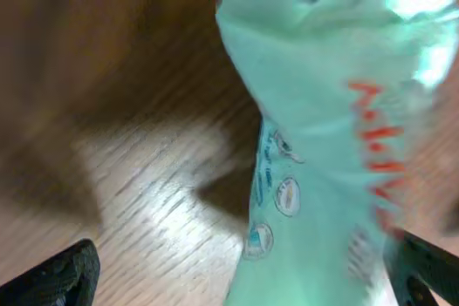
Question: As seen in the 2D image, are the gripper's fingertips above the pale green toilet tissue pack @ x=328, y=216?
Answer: No

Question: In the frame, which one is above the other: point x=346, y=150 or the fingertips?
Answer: Point x=346, y=150

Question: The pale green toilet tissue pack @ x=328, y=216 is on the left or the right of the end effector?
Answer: Right

